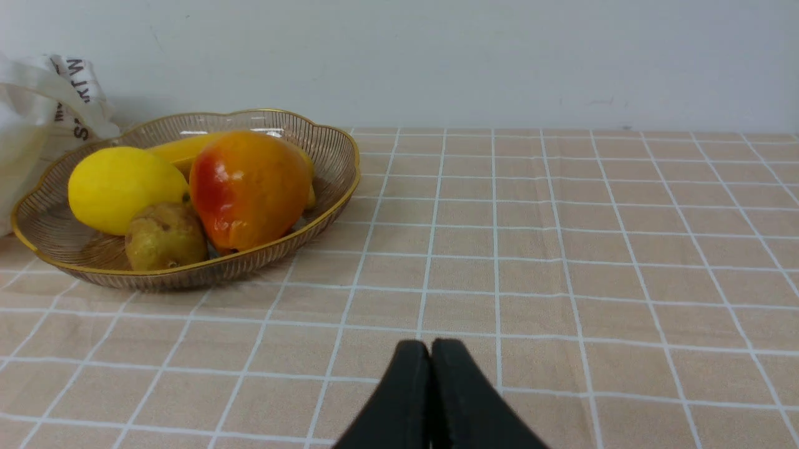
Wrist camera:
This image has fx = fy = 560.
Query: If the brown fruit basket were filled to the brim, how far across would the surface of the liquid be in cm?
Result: 23 centimeters
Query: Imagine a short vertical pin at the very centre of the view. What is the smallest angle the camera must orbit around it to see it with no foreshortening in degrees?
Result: 34 deg
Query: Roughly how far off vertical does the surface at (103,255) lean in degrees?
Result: 87 deg
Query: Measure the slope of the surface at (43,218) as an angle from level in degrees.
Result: 35 deg
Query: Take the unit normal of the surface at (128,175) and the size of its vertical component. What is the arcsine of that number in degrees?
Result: 58 deg
